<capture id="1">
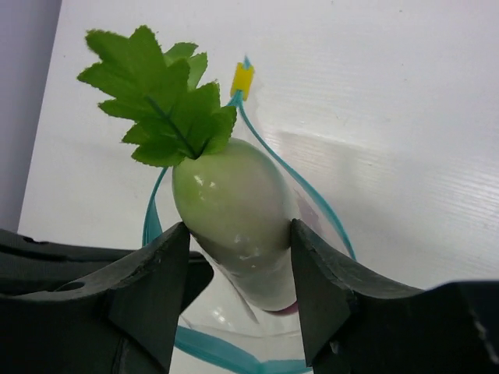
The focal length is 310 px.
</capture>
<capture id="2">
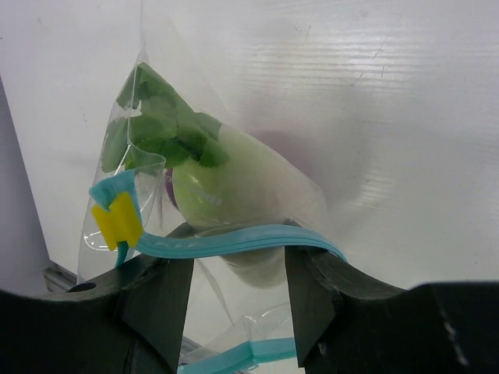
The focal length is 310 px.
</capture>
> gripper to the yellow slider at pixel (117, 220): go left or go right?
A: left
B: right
A: left
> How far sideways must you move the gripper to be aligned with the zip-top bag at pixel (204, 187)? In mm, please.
left 14 mm
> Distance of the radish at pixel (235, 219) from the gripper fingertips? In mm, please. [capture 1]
23 mm
